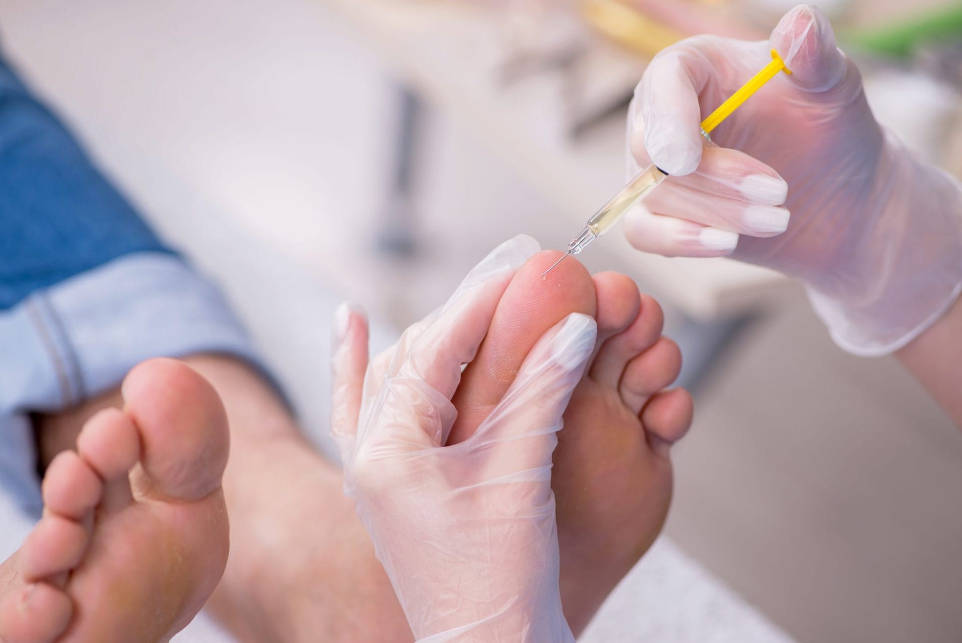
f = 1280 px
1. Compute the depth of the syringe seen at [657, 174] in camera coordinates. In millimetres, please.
435
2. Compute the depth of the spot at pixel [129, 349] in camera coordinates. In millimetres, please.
513
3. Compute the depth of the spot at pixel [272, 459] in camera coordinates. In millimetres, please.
515
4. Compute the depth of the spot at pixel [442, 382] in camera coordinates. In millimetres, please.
421
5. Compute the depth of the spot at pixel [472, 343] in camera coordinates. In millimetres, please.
423
